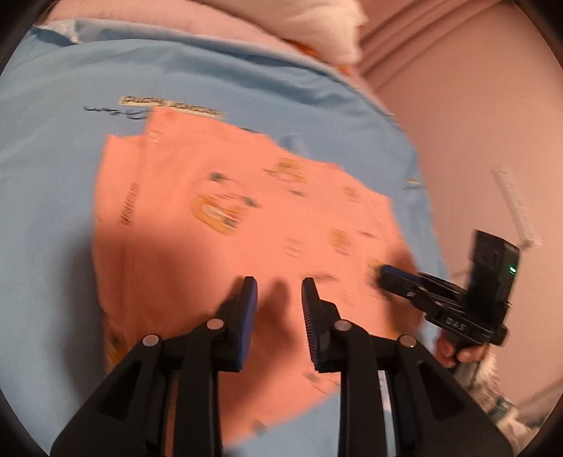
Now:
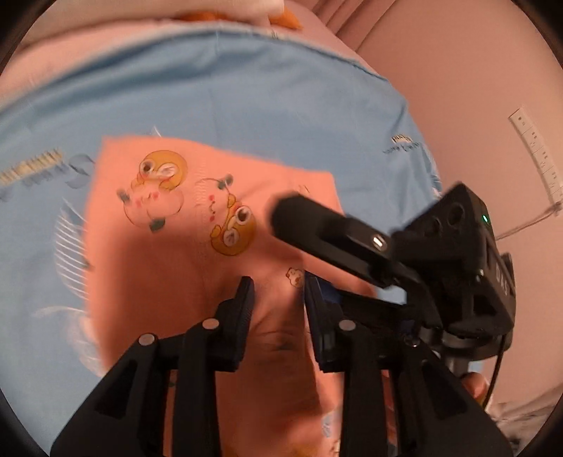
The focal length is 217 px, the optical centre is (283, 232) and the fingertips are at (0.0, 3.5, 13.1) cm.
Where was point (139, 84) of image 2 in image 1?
[275, 90]
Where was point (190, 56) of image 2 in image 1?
[313, 87]
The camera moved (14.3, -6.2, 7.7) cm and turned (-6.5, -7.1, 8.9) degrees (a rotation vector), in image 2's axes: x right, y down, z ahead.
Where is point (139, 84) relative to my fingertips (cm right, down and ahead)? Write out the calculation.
Match in image 1: (275, 90)
Lens distortion: too large to triangulate
Estimated depth ≈ 15.1 cm
Right of the camera ≈ -15.3 cm
Down from the camera ≈ -15.7 cm
From the fingertips = (right, down, depth) - fingertips = (-15.3, -15.7, 15.1) - (0.0, 3.5, 13.1) = (-15.3, -19.2, 2.0) cm
Between the fingers? no
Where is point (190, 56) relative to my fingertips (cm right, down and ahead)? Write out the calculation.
Match in image 1: (313, 87)
Lens distortion: too large to triangulate
Estimated depth ≈ 16.2 cm
Right of the camera ≈ -10.2 cm
Down from the camera ≈ -19.2 cm
From the fingertips = (right, down, depth) - fingertips = (-10.2, -19.2, 16.2) - (0.0, 3.5, 13.1) = (-10.2, -22.7, 3.1) cm
Between the fingers? no
